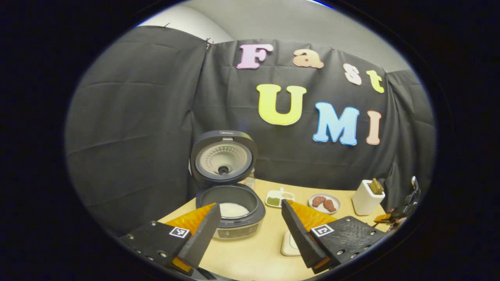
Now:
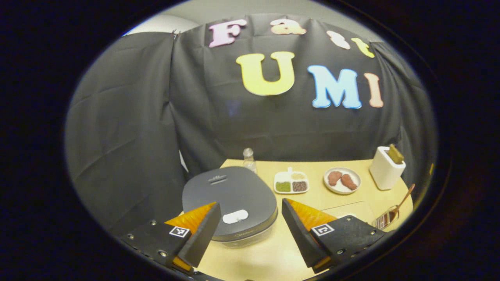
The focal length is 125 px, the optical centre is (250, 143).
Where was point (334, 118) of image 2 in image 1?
[330, 151]
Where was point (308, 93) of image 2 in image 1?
[310, 127]
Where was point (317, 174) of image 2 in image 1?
[304, 196]
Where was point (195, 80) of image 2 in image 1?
[219, 98]
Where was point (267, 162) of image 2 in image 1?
[264, 180]
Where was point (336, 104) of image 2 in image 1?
[334, 139]
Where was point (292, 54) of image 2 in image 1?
[304, 90]
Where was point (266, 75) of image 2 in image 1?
[279, 106]
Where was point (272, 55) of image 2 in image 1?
[287, 88]
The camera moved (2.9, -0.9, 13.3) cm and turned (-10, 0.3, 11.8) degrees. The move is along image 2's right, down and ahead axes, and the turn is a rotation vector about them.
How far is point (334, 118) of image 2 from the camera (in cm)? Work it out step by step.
Same point in image 1: (330, 151)
Lens distortion: too large to triangulate
Depth ≈ 63.4 cm
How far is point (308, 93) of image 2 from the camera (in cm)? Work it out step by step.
Same point in image 1: (310, 127)
Lens distortion: too large to triangulate
Depth ≈ 61.6 cm
